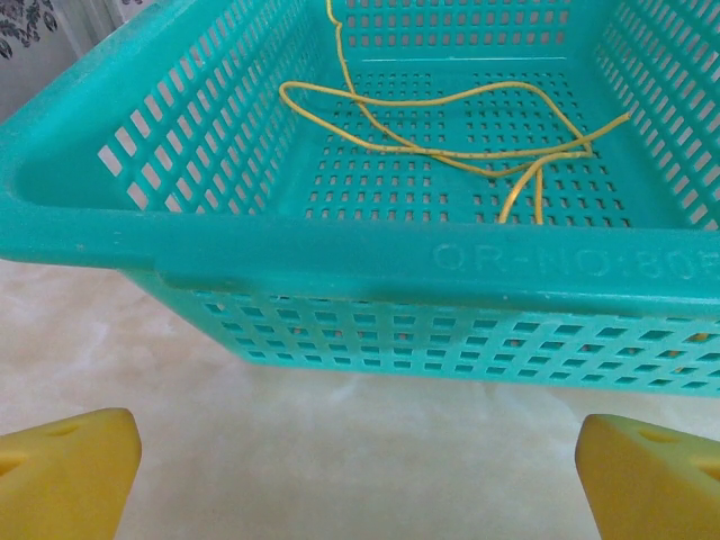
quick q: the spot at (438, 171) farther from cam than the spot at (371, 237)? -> Yes
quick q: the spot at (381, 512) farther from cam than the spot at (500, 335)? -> Yes
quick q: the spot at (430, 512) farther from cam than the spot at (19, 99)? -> No
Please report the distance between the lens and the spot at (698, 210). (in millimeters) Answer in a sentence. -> The spot at (698, 210) sits about 197 millimeters away.
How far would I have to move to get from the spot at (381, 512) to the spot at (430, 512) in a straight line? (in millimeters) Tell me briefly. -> Roughly 16 millimeters.
